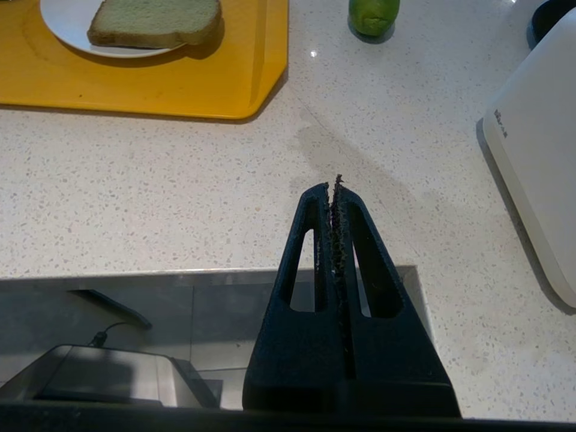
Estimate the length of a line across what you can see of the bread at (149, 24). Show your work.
True size ≈ 13.8 cm
Endpoints: (91, 24), (218, 24)
Size in pixels = 218 − 91 = 127 px
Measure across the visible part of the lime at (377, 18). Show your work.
True size ≈ 5.6 cm
Endpoints: (349, 18), (395, 18)
Size in pixels = 395 − 349 = 46 px
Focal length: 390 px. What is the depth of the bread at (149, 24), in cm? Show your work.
Distance from the camera = focal length × true size ÷ size in pixels = 390 × 13.8 ÷ 127 = 42.4 cm
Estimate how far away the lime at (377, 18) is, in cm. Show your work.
Distance from the camera = focal length × true size ÷ size in pixels = 390 × 5.6 ÷ 46 = 47.5 cm
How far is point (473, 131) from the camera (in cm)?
44.7
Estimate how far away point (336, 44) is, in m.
0.489
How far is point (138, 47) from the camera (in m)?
0.432
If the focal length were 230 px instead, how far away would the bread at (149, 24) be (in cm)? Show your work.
Distance from the camera = focal length × true size ÷ size in pixels = 230 × 13.8 ÷ 127 = 25.0 cm
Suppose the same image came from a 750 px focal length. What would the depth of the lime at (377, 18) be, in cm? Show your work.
Distance from the camera = focal length × true size ÷ size in pixels = 750 × 5.6 ÷ 46 = 91.3 cm
